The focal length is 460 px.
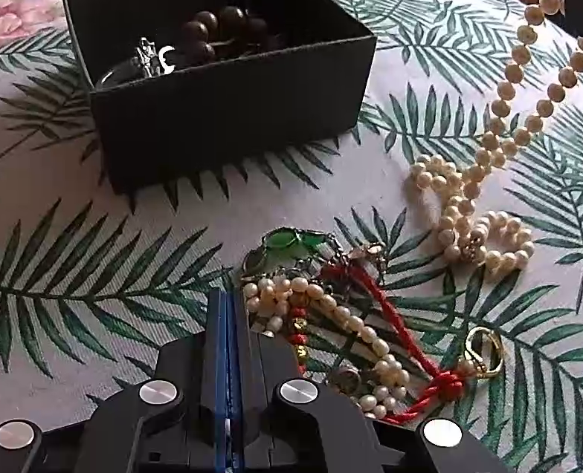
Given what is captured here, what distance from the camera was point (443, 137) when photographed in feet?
0.782

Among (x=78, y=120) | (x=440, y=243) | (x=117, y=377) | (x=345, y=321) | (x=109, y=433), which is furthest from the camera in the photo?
(x=78, y=120)

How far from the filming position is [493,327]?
0.171 meters

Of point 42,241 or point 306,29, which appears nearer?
point 42,241

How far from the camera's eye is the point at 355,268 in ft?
0.580

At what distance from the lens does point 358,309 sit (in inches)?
6.71

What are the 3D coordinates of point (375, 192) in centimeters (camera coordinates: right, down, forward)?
(3.9, -2.0, 20.8)

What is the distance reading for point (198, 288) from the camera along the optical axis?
0.552 feet

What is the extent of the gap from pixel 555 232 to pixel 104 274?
21.1 cm

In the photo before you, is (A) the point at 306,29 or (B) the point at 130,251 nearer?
(B) the point at 130,251

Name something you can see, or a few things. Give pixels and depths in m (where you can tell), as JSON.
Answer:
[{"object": "cream pearl necklace", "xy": [488, 158]}, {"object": "black open box", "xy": [220, 69], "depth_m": 0.162}]

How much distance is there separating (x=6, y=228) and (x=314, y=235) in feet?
0.436

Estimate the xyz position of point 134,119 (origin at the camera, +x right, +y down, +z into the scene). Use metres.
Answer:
(-0.059, -0.044, 0.161)

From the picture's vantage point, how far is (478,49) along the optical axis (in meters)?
0.310

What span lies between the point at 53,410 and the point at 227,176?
0.407 ft

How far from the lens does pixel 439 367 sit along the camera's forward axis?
6.27 inches

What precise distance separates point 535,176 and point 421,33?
150mm

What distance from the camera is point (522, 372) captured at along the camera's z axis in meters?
0.160
